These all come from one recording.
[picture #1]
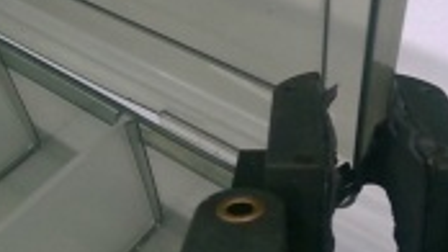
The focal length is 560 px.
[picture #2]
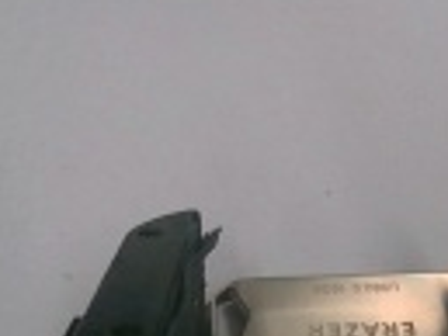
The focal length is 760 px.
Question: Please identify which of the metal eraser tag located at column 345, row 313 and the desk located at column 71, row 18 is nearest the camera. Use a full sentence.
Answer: Of the metal eraser tag located at column 345, row 313 and the desk located at column 71, row 18, the shallower in depth is the metal eraser tag.

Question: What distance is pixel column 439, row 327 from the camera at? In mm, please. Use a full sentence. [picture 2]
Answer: The distance from the camera to pixel column 439, row 327 is 91 millimeters.

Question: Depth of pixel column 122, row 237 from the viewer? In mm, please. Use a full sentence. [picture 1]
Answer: Relative to the camera, pixel column 122, row 237 sits at a depth of 132 millimeters.

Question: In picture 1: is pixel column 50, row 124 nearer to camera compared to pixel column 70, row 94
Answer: no

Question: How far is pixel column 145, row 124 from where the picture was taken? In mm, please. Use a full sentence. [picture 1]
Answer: Seen from the camera, pixel column 145, row 124 lies at a depth of 117 millimeters.

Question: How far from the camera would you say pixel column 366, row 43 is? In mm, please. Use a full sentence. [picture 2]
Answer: In camera coordinates, pixel column 366, row 43 has a depth of 142 millimeters.

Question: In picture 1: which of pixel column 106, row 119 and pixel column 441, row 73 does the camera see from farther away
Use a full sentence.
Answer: Between pixel column 106, row 119 and pixel column 441, row 73, the greater distance from the camera belongs to pixel column 441, row 73.

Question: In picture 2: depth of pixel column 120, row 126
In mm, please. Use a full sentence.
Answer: From where the picture was taken, pixel column 120, row 126 is about 134 millimeters away.

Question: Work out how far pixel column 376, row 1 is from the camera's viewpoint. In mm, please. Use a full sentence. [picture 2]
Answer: The camera sees pixel column 376, row 1 at a depth of 149 millimeters.

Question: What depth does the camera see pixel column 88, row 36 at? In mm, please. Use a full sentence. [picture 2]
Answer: The picture puts pixel column 88, row 36 at a depth of 147 millimeters.

